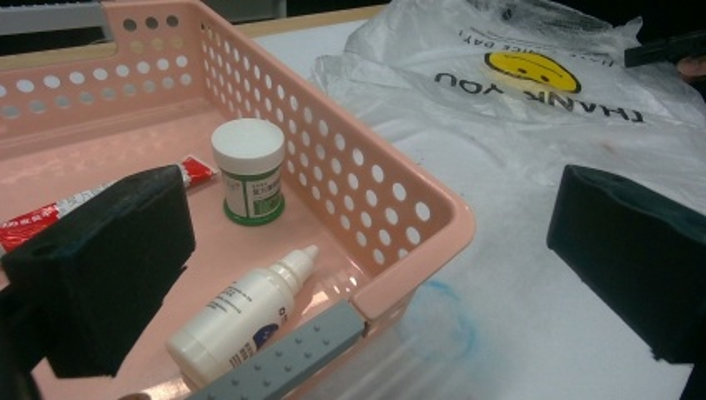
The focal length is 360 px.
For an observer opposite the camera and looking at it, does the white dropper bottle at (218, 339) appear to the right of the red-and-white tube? no
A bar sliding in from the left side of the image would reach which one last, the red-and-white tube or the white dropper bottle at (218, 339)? the white dropper bottle
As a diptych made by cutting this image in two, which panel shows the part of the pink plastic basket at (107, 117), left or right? left
